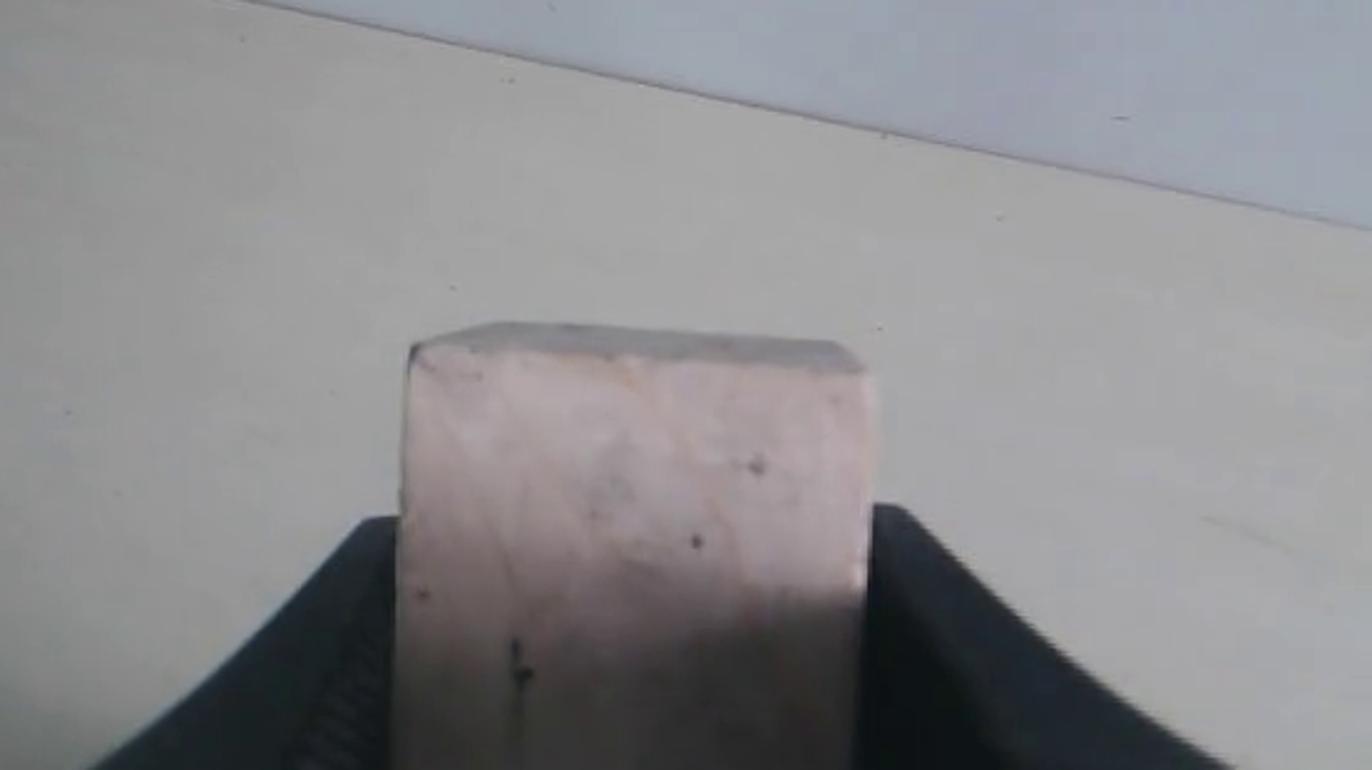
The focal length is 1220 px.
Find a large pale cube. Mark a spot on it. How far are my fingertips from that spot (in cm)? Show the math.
Where the fingertips would meet: at (630, 606), depth ≈ 12.0 cm
Large pale cube: at (632, 535), depth ≈ 9.7 cm
Forward = object depth − fingertip depth = 9.7 − 12.0 = -2.3 cm
Right of the fingertips ≈ 0.0 cm
Down from the fingertips ≈ -1.2 cm
Distance = √(forward² + right² + down²) = √((-2.3)² + 0.0² + (-1.2)²) = 2.6 cm
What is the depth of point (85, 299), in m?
0.60
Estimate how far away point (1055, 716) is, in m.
0.08
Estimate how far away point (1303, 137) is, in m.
0.48
